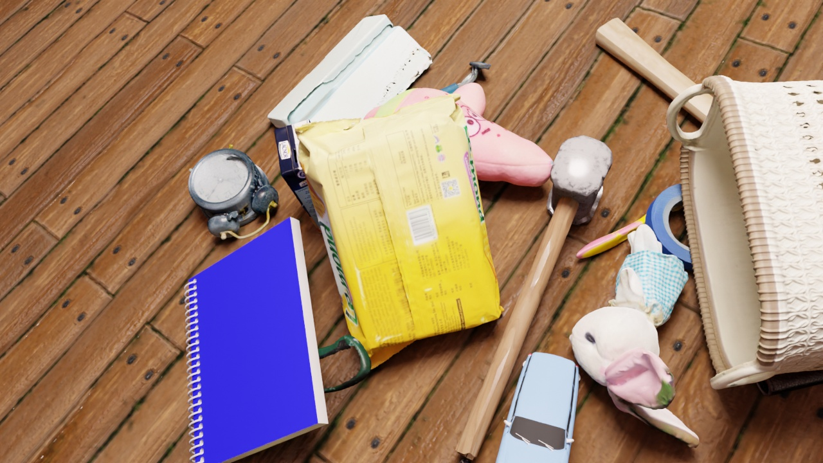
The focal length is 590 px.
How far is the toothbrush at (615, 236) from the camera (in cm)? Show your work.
Opposite edges: (576, 256), (643, 223)
Actual size parallel to the image plane ≈ 7.8 cm
Size in the image = √((643 − 576)² + (256 − 223)²) = 75 px
Depth = focal length × actual size ÷ size in the image = 590 × 7.8 ÷ 75 = 61.4 cm
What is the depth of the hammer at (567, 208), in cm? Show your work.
Opposite edges: (584, 134), (473, 459)
Actual size parallel to the image plane ≈ 33.4 cm
Size in the image = √((584 − 473)² + (459 − 134)²) = 343 px
Depth = focal length × actual size ÷ size in the image = 590 × 33.4 ÷ 343 = 57.5 cm
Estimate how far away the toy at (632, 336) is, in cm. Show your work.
Opposite edges: (646, 224), (660, 430)
Actual size parallel to the image plane ≈ 18.9 cm
Size in the image = √((660 − 646)² + (430 − 224)²) = 206 px
Depth = focal length × actual size ÷ size in the image = 590 × 18.9 ÷ 206 = 54.1 cm
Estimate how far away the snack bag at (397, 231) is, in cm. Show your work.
Opposite edges: (332, 120), (382, 363)
Actual size parallel to the image plane ≈ 23.4 cm
Size in the image = √((382 − 332)² + (363 − 120)²) = 248 px
Depth = focal length × actual size ÷ size in the image = 590 × 23.4 ÷ 248 = 55.7 cm
